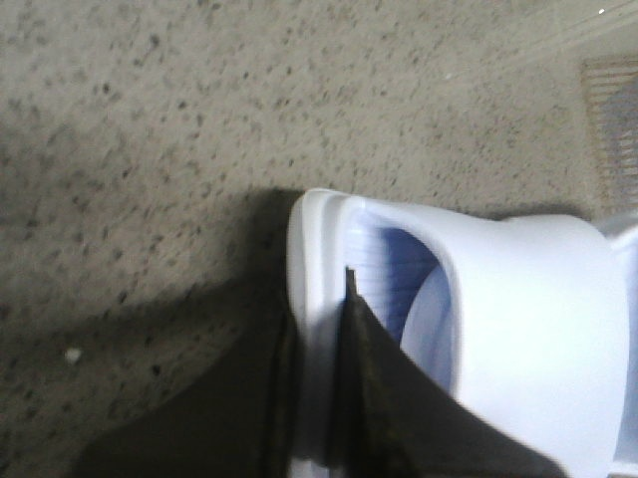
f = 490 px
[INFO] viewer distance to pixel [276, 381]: 84 mm
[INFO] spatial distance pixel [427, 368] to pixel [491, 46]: 196 mm
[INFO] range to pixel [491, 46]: 277 mm
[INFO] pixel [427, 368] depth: 162 mm
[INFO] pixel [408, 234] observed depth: 168 mm
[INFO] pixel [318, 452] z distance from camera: 114 mm
